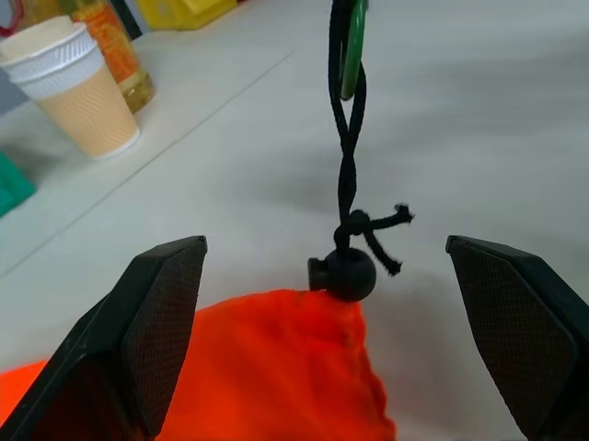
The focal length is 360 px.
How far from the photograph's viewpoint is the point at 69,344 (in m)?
0.060

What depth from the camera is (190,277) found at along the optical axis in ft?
0.287

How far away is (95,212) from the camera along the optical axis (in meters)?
0.272

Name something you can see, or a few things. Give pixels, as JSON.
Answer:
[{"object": "thin black cord", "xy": [343, 139]}, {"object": "black cord stopper", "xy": [345, 273]}]

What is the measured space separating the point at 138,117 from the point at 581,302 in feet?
1.319

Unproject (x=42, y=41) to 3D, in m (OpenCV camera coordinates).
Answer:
(-0.197, -0.141, 0.281)

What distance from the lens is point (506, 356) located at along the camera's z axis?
7.4 cm

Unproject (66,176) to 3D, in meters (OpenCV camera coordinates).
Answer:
(-0.207, -0.041, 0.328)

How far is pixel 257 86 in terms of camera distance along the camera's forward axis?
0.359m

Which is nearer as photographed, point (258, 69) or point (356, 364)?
point (356, 364)

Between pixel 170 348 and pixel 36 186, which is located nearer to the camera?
pixel 170 348

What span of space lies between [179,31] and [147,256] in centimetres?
62.8

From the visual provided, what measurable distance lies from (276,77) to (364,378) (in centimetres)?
31.3

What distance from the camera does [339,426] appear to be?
118 mm

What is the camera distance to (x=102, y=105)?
30.9cm

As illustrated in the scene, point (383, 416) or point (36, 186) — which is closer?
point (383, 416)

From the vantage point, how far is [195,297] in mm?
94

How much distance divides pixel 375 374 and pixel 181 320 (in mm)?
79
